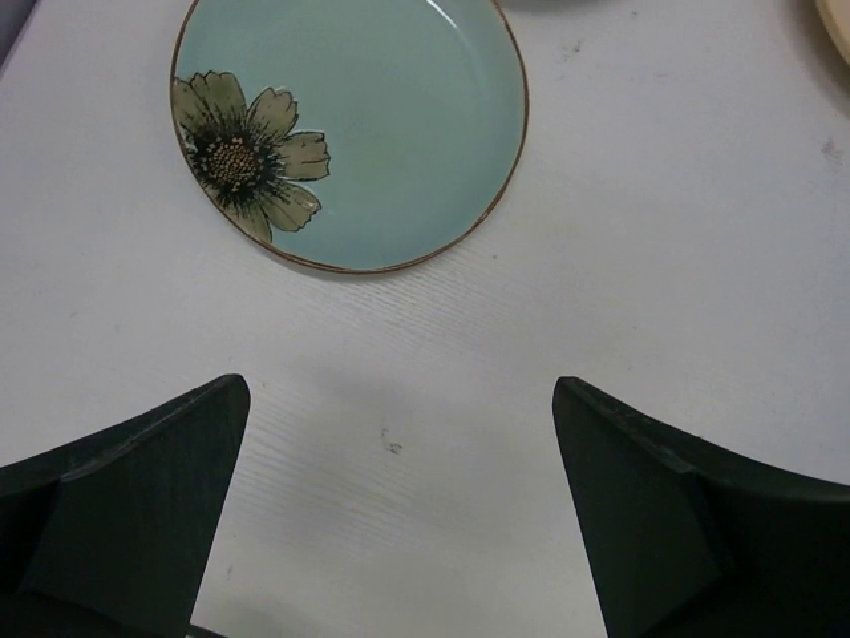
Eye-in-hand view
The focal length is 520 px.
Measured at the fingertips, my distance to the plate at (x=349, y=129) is 20 centimeters.
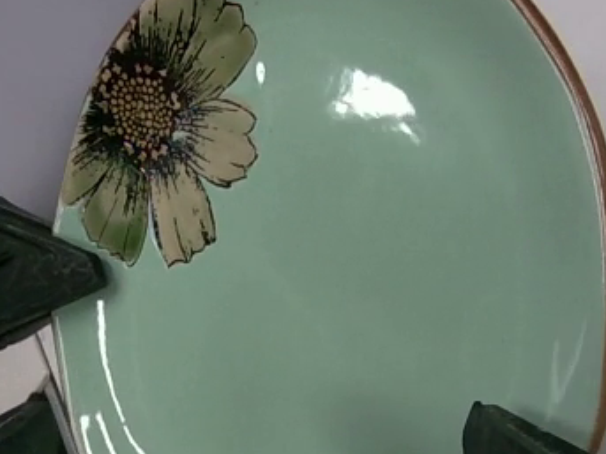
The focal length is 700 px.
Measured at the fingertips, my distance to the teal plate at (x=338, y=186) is 6 centimeters.
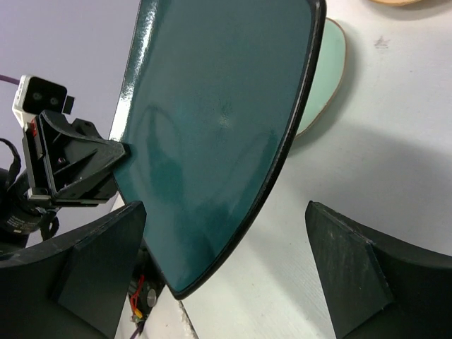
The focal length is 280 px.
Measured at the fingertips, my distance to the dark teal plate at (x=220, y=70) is 7 centimeters.
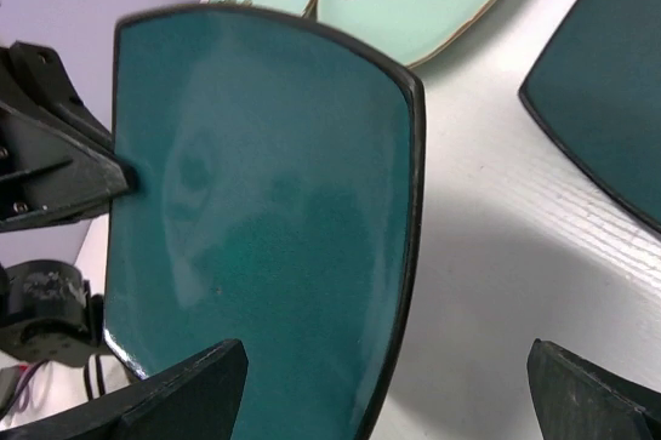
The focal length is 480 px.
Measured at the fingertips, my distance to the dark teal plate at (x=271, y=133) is 8 centimeters.
